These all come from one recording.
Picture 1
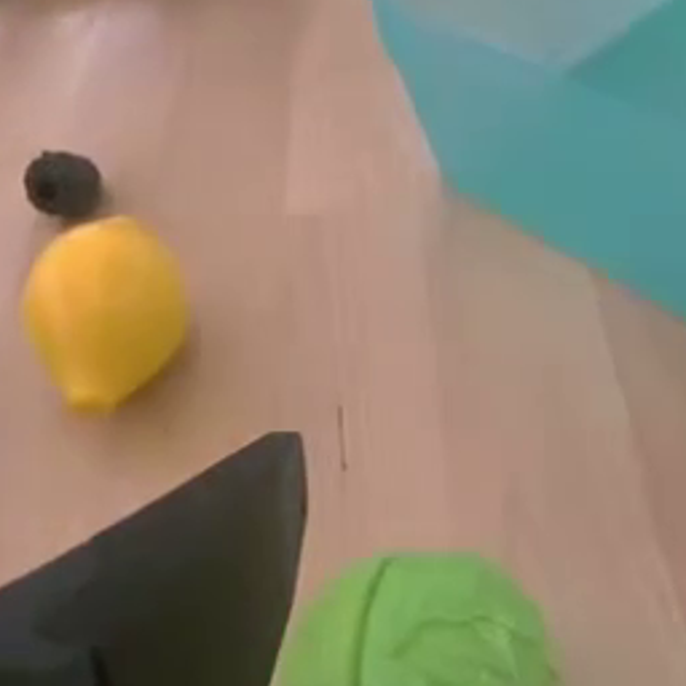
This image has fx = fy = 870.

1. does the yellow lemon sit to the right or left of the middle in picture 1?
left
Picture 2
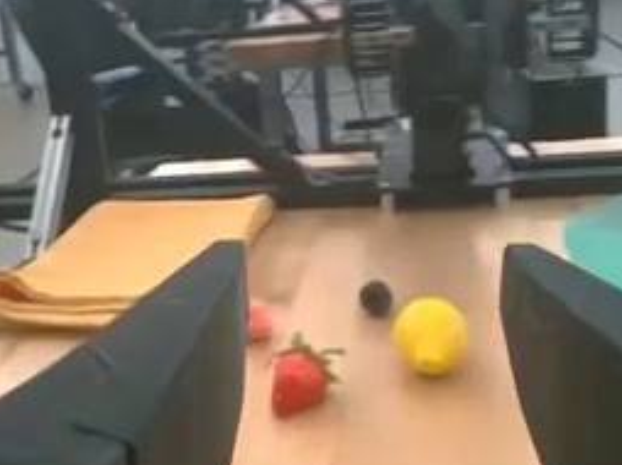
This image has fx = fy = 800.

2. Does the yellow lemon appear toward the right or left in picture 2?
right
